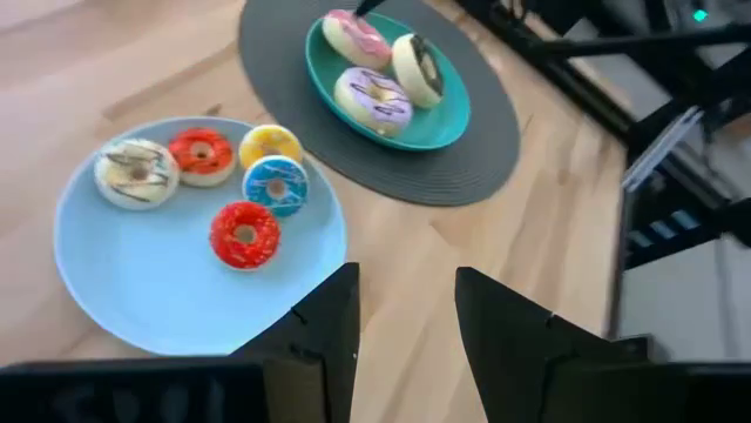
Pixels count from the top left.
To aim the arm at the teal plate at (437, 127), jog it 2.2 inches right and 0.1 inches up.
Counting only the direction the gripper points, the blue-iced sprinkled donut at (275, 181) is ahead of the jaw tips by 7.1 inches.
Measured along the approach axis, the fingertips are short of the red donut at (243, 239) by 5.9 inches.
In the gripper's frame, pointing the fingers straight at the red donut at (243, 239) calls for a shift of 4.2 inches left and 2.1 inches down.
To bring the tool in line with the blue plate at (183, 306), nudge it left.
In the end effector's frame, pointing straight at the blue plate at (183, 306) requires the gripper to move down.
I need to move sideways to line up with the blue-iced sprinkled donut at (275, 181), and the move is 3.5 inches left.
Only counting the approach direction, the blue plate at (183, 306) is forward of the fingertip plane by 4.5 inches.
